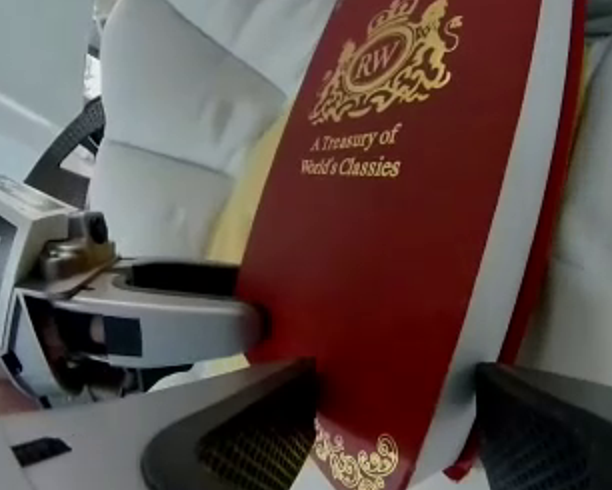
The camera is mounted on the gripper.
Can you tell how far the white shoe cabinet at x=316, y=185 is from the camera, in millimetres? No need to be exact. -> No white shoe cabinet in view
please estimate depth for pixel x=409, y=221
[millimetres] No need to be exact. -> About 97 millimeters
Can you see whether pixel x=601, y=273 or pixel x=205, y=339 is farther from the camera? -> Pixel x=205, y=339
